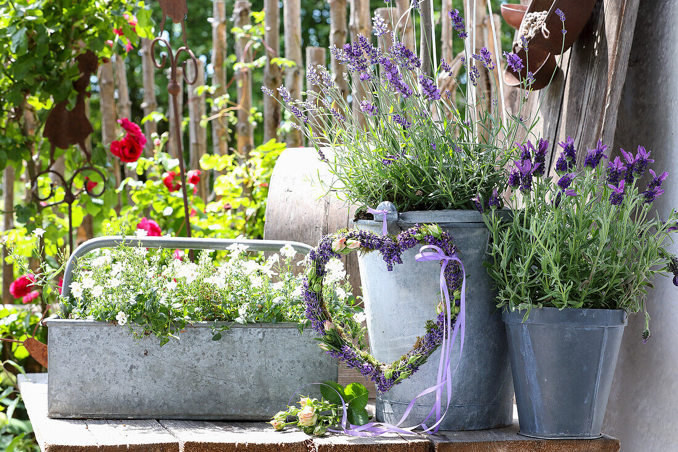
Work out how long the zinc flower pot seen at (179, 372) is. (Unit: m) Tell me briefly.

It's 0.39 m long.

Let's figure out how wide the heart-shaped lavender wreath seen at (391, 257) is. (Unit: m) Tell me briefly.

I'd say 0.20 m.

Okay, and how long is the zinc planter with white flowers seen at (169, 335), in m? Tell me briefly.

It comes to about 0.41 m.

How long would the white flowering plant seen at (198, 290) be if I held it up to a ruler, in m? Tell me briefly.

Estimated 0.39 m.

